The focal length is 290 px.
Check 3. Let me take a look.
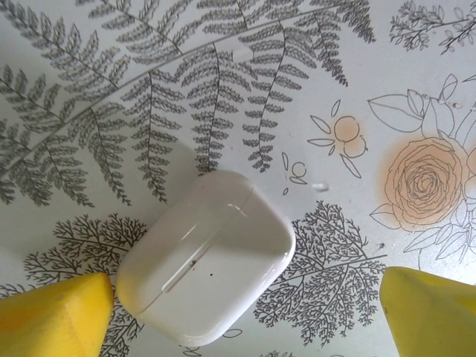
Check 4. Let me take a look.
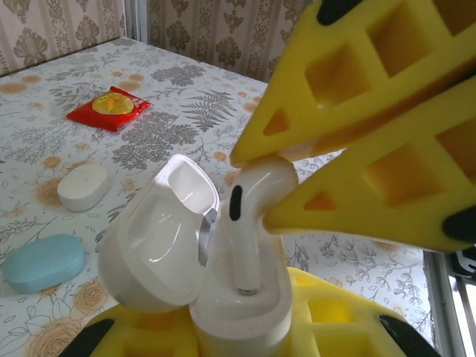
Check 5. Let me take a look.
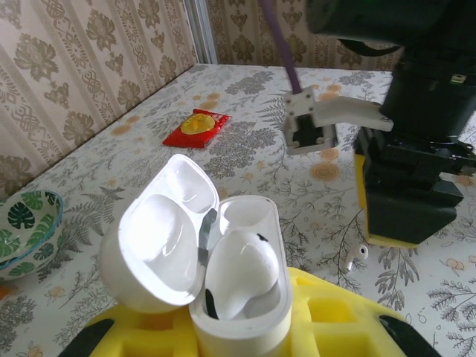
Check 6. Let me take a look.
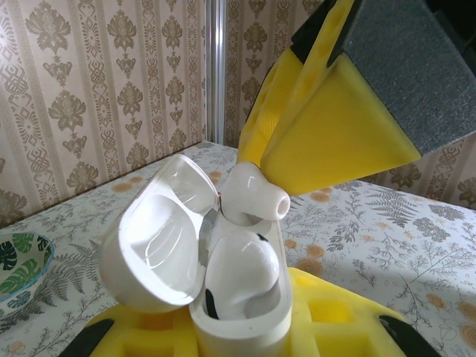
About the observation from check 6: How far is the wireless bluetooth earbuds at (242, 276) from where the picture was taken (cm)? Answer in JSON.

{"value_cm": 5.6}

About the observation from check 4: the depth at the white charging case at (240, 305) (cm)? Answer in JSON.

{"value_cm": 5.9}

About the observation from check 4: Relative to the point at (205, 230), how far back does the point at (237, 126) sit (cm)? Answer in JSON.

{"value_cm": 42.7}

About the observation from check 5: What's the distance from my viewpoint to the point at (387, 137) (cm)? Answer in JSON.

{"value_cm": 19.1}

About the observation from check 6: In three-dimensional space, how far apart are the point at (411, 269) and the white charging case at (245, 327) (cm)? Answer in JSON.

{"value_cm": 45.8}

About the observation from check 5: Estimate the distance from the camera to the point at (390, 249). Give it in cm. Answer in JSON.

{"value_cm": 29.4}

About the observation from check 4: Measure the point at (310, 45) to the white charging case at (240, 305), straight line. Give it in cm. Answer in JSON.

{"value_cm": 5.4}

